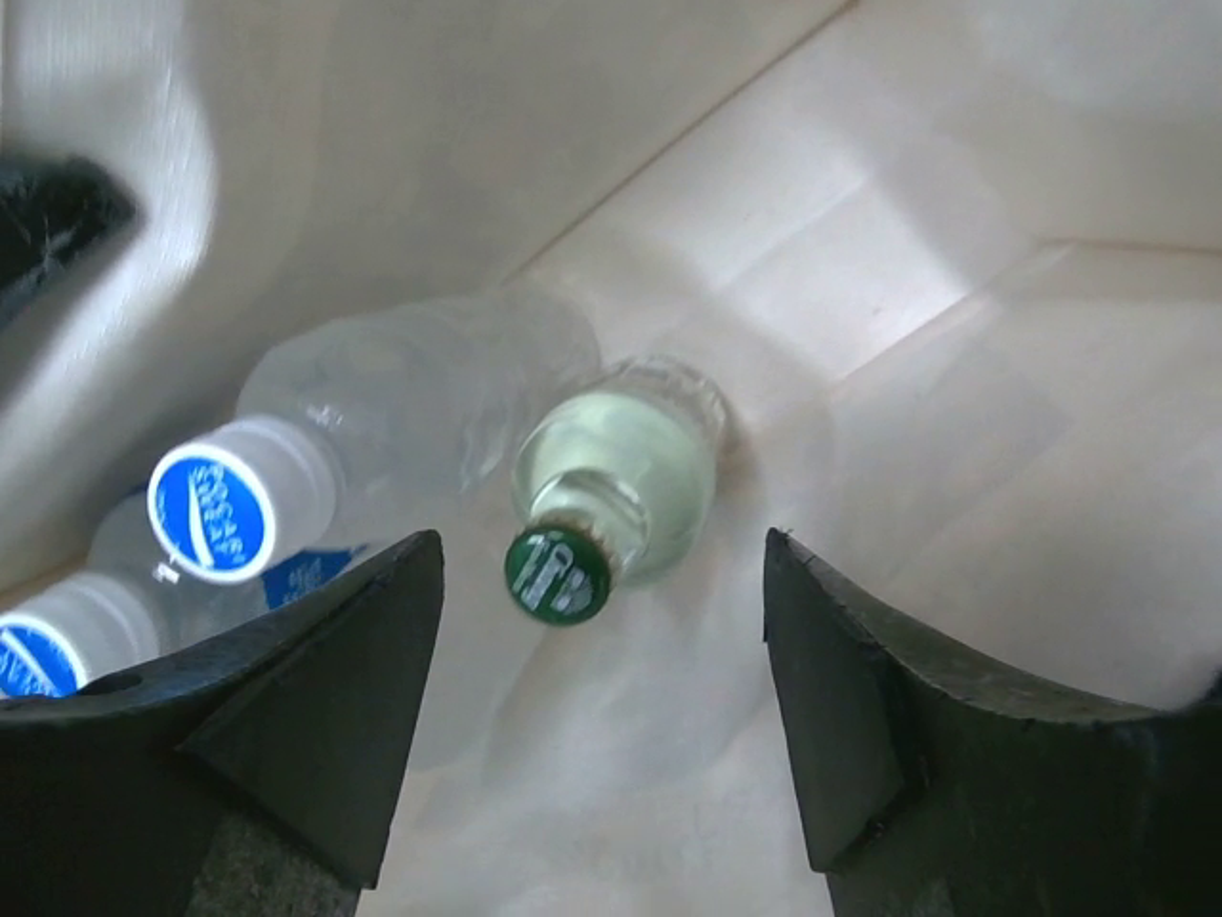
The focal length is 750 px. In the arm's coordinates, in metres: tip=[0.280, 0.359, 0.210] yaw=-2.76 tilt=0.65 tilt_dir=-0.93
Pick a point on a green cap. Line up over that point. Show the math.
Green cap: at (558, 574)
Where the gripper would land: (667, 443)
Gap right in the picture: about -0.017 m
Gap up in the picture: about -0.019 m
Picture right, in the arm's axes = (cos(yaw), sin(yaw)) = (cos(-2.76), sin(-2.76)) = (-0.928, -0.372)
Picture up, in the arm's axes = (-sin(yaw), cos(yaw)) = (0.372, -0.928)
Move = gap right * picture right + gap up * picture up = -0.017 * (-0.928, -0.372) + (-0.019) * (0.372, -0.928) = (0.009, 0.024) m
New position = tip + move = (0.280, 0.359) + (0.009, 0.024) = (0.289, 0.383) m
Length of the move = sqrt(0.009^2 + 0.024^2) = 0.026 m
Lined up before the move (within 0.02 m)? 0.026 >= 0.02, so no
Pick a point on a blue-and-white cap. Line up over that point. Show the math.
Blue-and-white cap: at (243, 495)
Where the gripper would land: (667, 443)
Gap right in the picture: about -0.068 m
Gap up in the picture: about 0.011 m (measured in the arm's xy plane; from this camera angle, the point appears below the landing spot)
Picture right, in the arm's axes = (cos(yaw), sin(yaw)) = (cos(-2.76), sin(-2.76)) = (-0.928, -0.372)
Picture up, in the arm's axes = (-sin(yaw), cos(yaw)) = (0.372, -0.928)
Move = gap right * picture right + gap up * picture up = -0.068 * (-0.928, -0.372) + 0.011 * (0.372, -0.928) = (0.067, 0.015) m
New position = tip + move = (0.280, 0.359) + (0.067, 0.015) = (0.347, 0.374) m
Length of the move = sqrt(0.067^2 + 0.015^2) = 0.069 m
Lined up before the move (within 0.02 m)? 0.069 >= 0.02, so no
